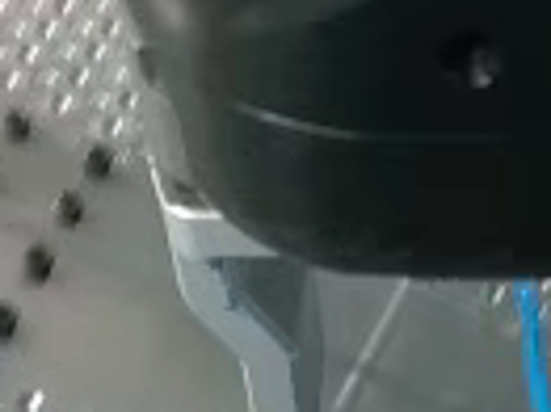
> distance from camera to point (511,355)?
Looks like 47.9 cm.
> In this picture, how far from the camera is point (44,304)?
I'd say 42.1 cm.
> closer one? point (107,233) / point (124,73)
Point (107,233) is closer.
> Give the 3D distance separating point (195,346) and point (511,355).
Close to 12.7 cm.
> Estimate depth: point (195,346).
42.9 cm from the camera.
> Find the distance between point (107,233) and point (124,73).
Looks like 9.5 cm.
